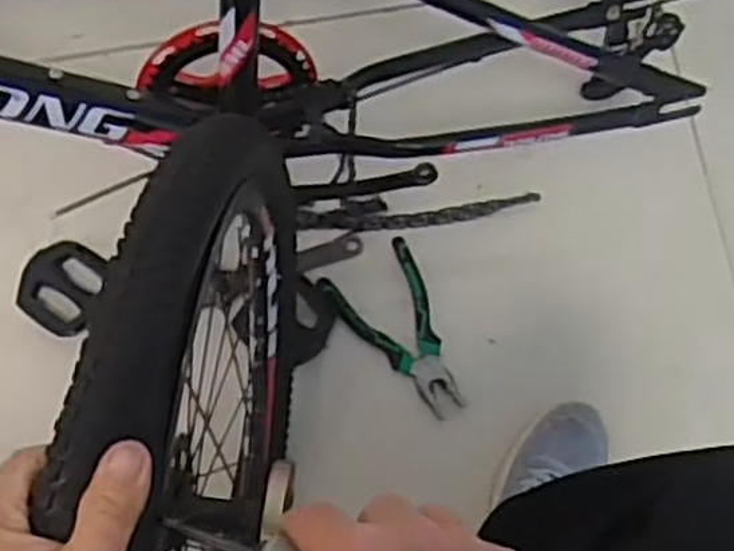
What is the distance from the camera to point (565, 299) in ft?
3.304

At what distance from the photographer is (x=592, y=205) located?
3.318 feet

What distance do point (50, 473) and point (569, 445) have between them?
1.912 ft

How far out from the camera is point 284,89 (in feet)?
2.915

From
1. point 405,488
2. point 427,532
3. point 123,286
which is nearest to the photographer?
point 427,532

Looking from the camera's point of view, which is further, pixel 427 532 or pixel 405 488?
pixel 405 488

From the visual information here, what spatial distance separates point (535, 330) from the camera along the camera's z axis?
1.000m

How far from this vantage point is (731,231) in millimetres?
1137

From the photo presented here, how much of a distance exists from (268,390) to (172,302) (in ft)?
1.311

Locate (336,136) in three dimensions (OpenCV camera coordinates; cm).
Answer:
(-2.7, -12.3, 89.4)

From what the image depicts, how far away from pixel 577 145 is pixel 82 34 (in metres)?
0.542

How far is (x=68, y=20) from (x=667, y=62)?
643 millimetres

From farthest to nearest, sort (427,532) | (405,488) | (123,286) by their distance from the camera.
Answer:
(405,488) > (123,286) > (427,532)

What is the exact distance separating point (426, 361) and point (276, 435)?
167mm

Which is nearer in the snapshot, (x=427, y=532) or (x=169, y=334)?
(x=427, y=532)

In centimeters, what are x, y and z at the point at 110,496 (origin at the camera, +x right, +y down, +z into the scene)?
(-10.9, 9.4, 39.7)

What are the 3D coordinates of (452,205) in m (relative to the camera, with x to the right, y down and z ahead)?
(0.088, -0.068, 1.010)

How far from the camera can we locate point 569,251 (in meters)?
1.013

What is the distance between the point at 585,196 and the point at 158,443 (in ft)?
2.213

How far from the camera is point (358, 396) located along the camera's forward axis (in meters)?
0.932

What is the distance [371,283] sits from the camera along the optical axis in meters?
0.993

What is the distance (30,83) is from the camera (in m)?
0.770
